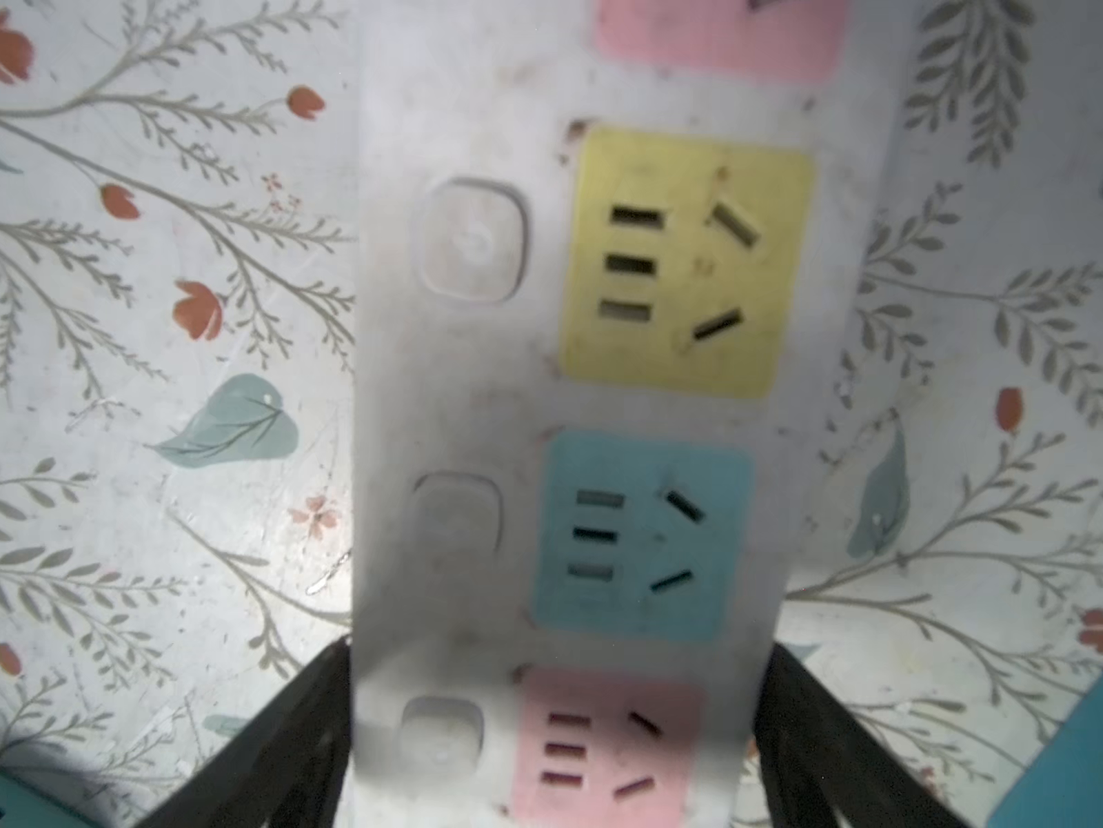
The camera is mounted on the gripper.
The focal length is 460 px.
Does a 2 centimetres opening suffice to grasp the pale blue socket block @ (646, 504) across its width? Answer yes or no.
no
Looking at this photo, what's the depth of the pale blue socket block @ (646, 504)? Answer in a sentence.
The camera depth at the pale blue socket block @ (646, 504) is 7.5 centimetres.
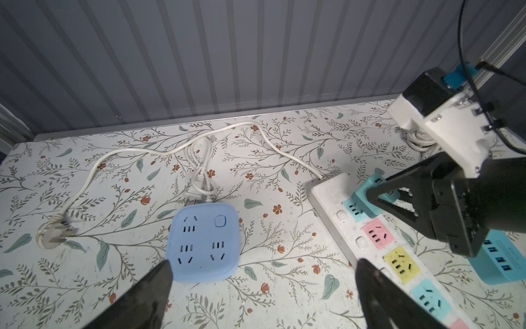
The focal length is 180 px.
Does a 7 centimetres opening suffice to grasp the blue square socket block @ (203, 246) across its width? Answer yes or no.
no
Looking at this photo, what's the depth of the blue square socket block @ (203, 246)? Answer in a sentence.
The camera depth at the blue square socket block @ (203, 246) is 25.3 centimetres.
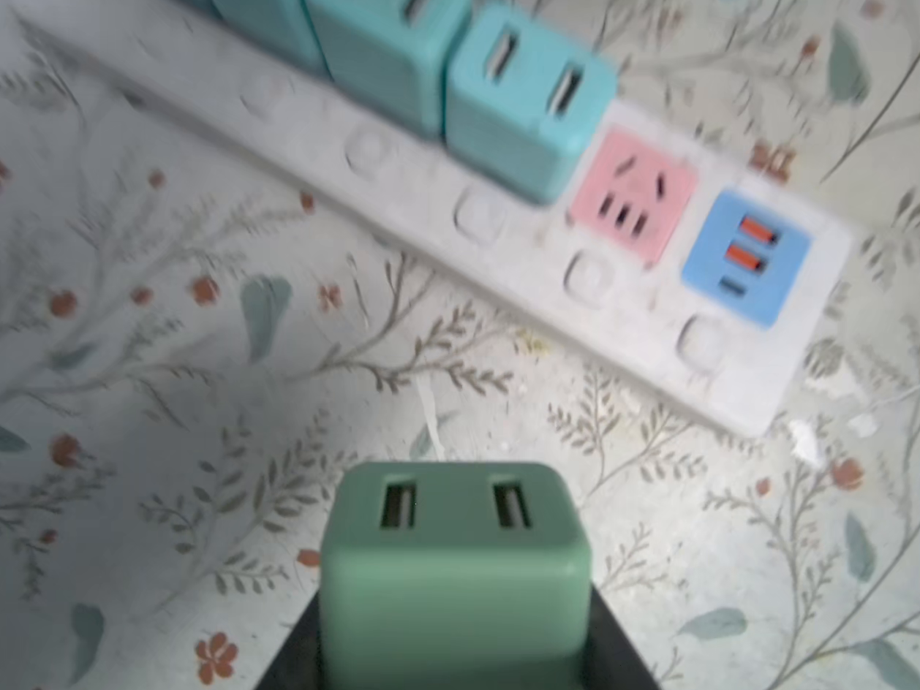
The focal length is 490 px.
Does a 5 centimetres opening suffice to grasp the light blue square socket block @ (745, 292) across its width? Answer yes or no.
yes
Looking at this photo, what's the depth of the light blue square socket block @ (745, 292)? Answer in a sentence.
The camera depth at the light blue square socket block @ (745, 292) is 16.4 centimetres.
